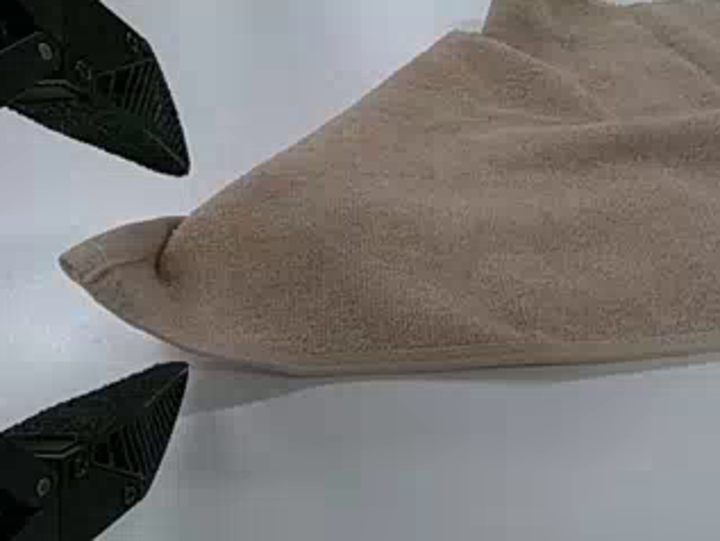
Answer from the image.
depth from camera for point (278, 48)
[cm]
About 38.8 cm.

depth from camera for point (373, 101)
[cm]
About 31.3 cm.

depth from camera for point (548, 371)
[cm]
About 20.9 cm.

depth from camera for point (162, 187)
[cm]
About 28.9 cm.

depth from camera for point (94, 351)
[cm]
About 22.3 cm.

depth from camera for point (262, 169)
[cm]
About 26.9 cm.

